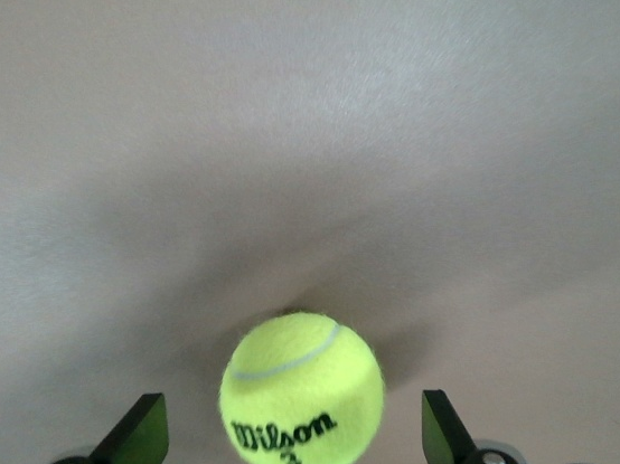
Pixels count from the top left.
The lateral and vertical move bringing the gripper in line with the tennis ball is 0.1 in right and 0.3 in up.
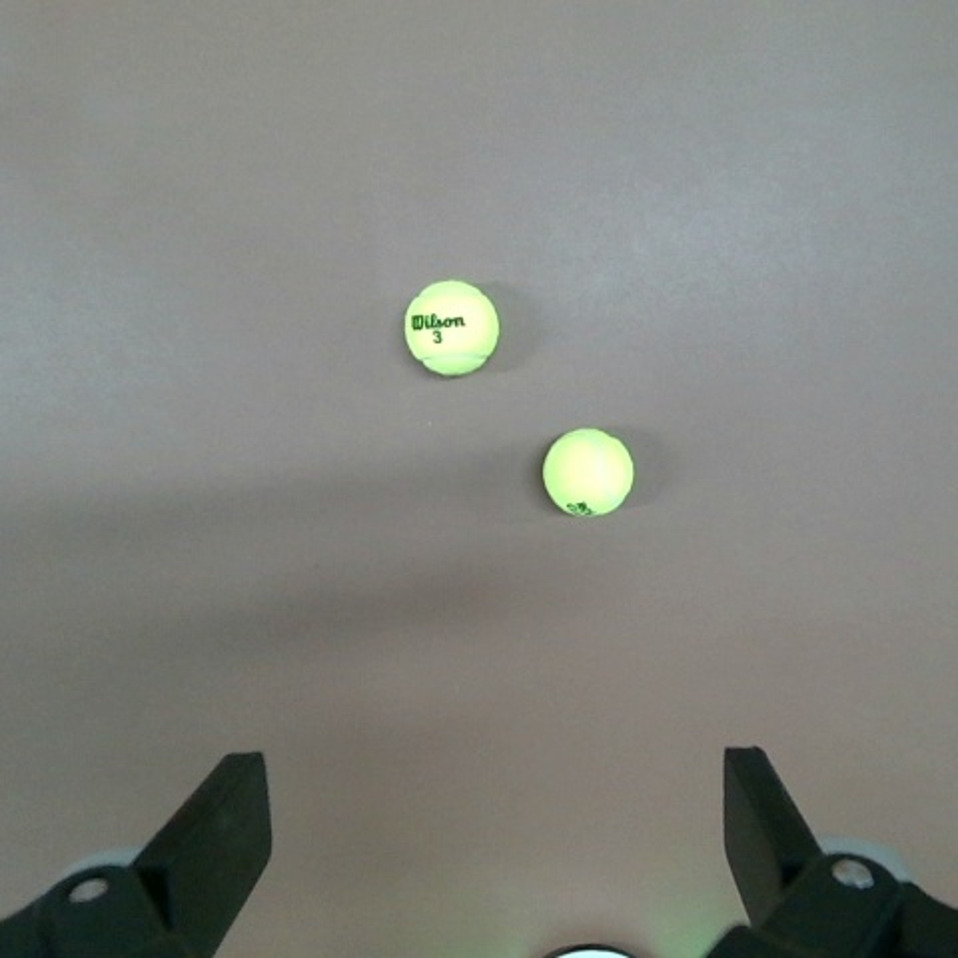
The lateral and vertical move bringing the gripper in line with the tennis ball seen at (x=452, y=320) is 2.0 in left and 5.1 in up.
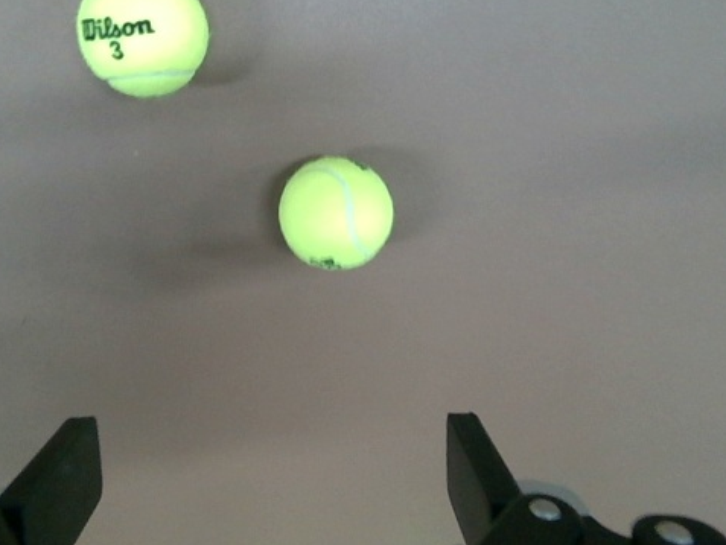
The lateral and vertical move bringing the gripper in line with the tennis ball seen at (x=142, y=23) is 2.8 in left and 5.4 in up.
